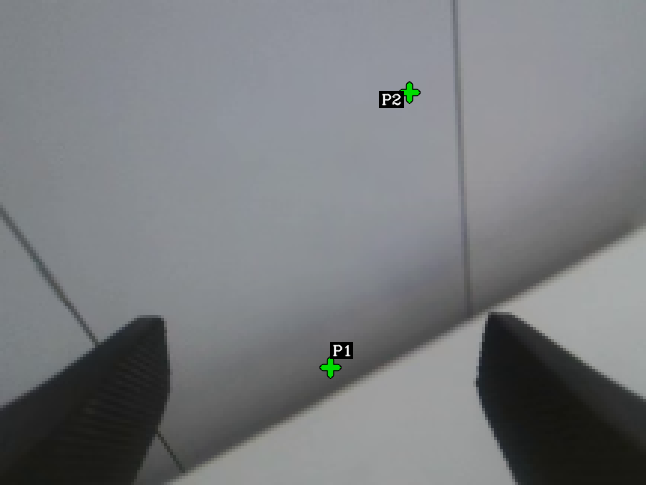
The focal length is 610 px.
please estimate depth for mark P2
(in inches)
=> 19.7
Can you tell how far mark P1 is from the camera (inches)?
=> 26.0
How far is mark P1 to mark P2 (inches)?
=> 12.1
